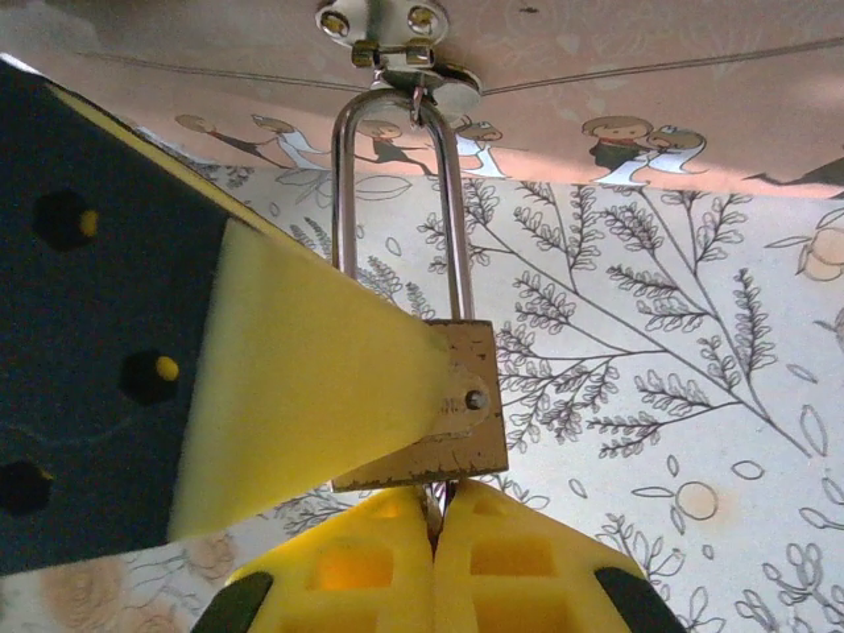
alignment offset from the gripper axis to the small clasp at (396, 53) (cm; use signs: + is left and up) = 0.6, 7.6
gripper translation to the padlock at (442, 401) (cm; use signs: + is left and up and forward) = -0.1, 2.6, -0.3
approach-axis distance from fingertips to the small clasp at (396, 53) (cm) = 3.3
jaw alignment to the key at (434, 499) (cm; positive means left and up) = 0.0, 0.9
